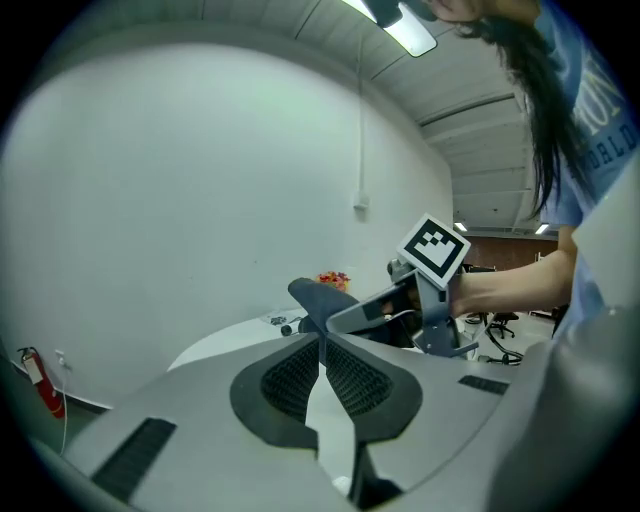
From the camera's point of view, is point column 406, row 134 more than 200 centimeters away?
no

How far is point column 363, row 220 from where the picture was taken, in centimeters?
about 84.3 centimeters

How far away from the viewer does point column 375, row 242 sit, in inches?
about 35.9 inches

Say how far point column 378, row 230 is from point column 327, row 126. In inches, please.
about 26.9 inches

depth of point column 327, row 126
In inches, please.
about 26.5 inches

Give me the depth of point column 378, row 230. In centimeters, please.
about 91.5 centimeters

